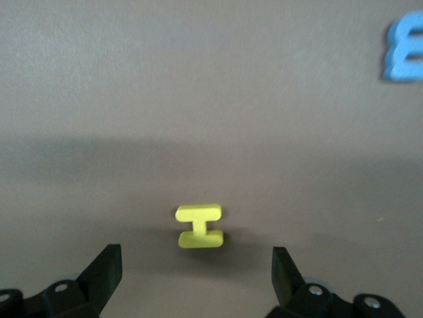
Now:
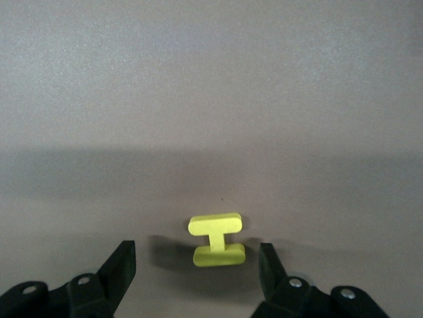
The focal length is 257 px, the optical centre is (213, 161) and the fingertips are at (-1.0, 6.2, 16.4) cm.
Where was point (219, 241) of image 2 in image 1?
[201, 227]
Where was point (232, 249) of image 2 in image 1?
[212, 234]
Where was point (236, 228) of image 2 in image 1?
[216, 217]
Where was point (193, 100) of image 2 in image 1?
[190, 96]
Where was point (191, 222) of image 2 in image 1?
[178, 210]
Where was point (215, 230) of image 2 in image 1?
[198, 218]
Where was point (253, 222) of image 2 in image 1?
[231, 213]
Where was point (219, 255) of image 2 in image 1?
[201, 239]
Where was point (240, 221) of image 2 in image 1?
[220, 211]
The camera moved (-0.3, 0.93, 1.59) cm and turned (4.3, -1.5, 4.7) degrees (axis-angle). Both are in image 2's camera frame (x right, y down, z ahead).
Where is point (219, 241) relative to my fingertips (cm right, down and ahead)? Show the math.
Same point in image 1: (201, 227)
Lens distortion: small
Without the rotation = (201, 227) rotated by (-4.3, 1.5, -4.7) degrees = (214, 248)
Shift in y = 248 − 241 = 7 px, too small to triangulate
Depth by eye ≈ 15.1 cm
Right of the camera = (x − centre x) × depth / focal length = (219 − 213) × 15.1 / 257 = 0.4 cm
Down from the camera = (y − centre y) × depth / focal length = (241 − 161) × 15.1 / 257 = 4.7 cm
Offset = (right, down, depth) − fingertips = (0.4, 4.7, 15.1) − (-1.0, 6.2, 16.4) = (1.4, -1.5, -1.3) cm
Between the fingers? maybe
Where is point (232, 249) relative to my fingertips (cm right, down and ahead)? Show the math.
Same point in image 1: (212, 234)
Lens distortion: small
Without the rotation = (212, 234) rotated by (-4.3, 1.5, -4.7) degrees = (226, 255)
Shift in x = 226 − 232 = -6 px, too small to triangulate
Depth by eye ≈ 15.2 cm
Right of the camera = (x − centre x) × depth / focal length = (232 − 213) × 15.2 / 257 = 1.1 cm
Down from the camera = (y − centre y) × depth / focal length = (249 − 161) × 15.2 / 257 = 5.2 cm
Offset = (right, down, depth) − fingertips = (1.1, 5.2, 15.2) − (-1.0, 6.2, 16.4) = (2.1, -1.0, -1.2) cm
Between the fingers? maybe
